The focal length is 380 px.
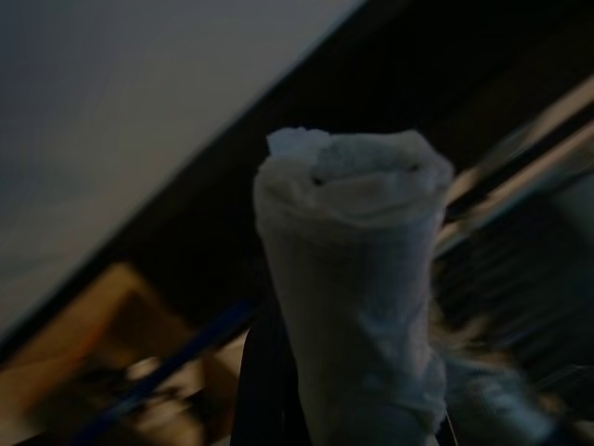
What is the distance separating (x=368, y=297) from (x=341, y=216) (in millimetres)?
13

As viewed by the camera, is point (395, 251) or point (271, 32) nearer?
point (395, 251)

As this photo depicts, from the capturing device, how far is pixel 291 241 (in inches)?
2.36

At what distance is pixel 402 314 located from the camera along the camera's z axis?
0.06 m

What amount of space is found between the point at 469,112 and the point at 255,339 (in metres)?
0.89

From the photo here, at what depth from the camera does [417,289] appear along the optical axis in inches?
2.37

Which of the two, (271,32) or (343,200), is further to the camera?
(271,32)

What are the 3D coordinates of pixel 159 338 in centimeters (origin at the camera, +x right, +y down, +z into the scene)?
(-32.2, 26.6, 85.1)

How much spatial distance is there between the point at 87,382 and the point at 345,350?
0.92 metres

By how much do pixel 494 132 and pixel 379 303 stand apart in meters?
0.92

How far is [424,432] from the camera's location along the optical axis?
0.215 feet

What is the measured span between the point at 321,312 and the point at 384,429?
0.02 m

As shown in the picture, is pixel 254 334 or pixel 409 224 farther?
pixel 254 334

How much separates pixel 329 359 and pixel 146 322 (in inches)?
34.54

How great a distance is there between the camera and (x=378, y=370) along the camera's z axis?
0.200 ft

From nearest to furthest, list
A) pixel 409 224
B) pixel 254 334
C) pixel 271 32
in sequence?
pixel 409 224 < pixel 254 334 < pixel 271 32

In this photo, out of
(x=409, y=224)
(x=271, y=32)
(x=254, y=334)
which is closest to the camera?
(x=409, y=224)

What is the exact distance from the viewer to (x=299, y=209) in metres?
0.06

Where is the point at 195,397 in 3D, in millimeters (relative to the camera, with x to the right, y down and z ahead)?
(-246, 406, 869)

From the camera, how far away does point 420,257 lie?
0.06 metres

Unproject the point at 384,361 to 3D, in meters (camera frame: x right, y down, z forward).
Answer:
(0.013, 0.023, 0.061)

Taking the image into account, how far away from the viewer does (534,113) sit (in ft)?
2.78

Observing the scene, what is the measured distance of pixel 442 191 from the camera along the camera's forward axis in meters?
0.06
